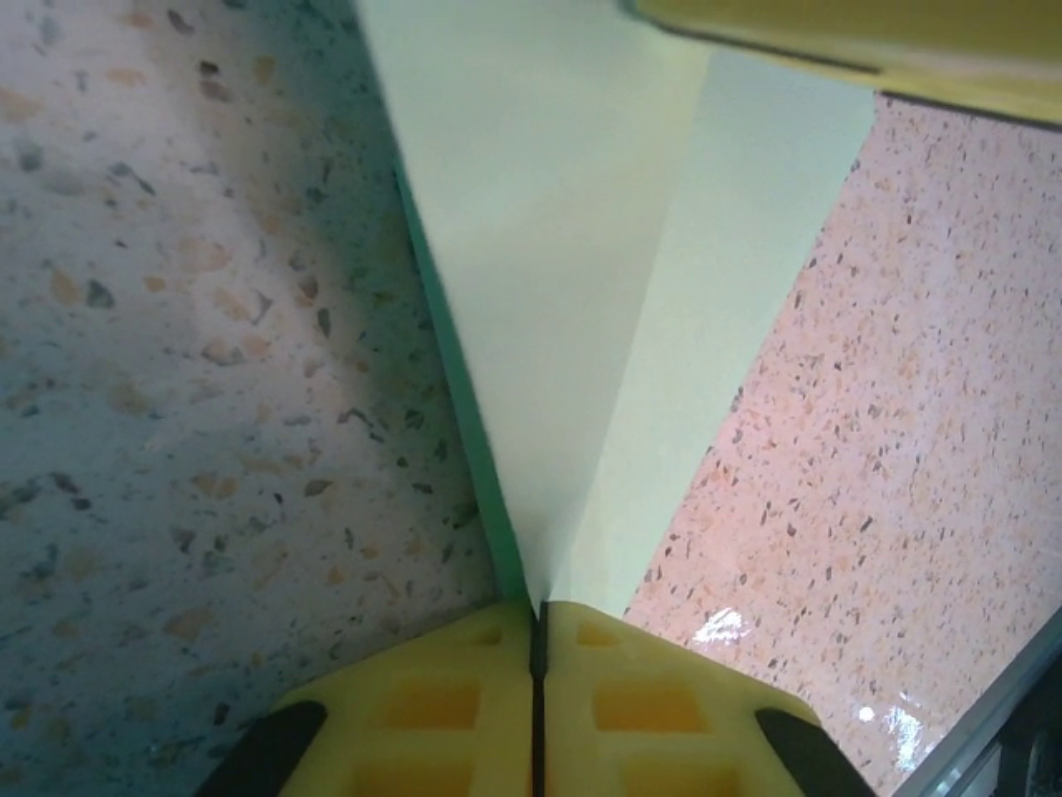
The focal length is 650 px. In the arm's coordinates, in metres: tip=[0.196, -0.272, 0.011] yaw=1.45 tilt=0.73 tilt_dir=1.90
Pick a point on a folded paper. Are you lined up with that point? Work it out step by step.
Folded paper: at (565, 283)
Where the gripper would land if it went straight down: (526, 626)
Offset right in the image ≈ 0.004 m
Offset up in the image ≈ 0.050 m
Image right, in the arm's axes = (cos(yaw), sin(yaw)) = (cos(1.45), sin(1.45)) = (0.121, 0.993)
Image up, in the arm's axes = (-sin(yaw), cos(yaw)) = (-0.993, 0.121)
Move = offset right × image right + offset up × image up = 0.004 × (0.121, 0.993) + 0.050 × (-0.993, 0.121) = (-0.049, 0.010) m
Target = tip + move = (0.196, -0.272) + (-0.049, 0.010) = (0.147, -0.262) m
Distance to move = √((-0.049)² + 0.010²) = 0.050 m
Lined up (within 0.02 m)? 0.050 ≥ 0.02, so no
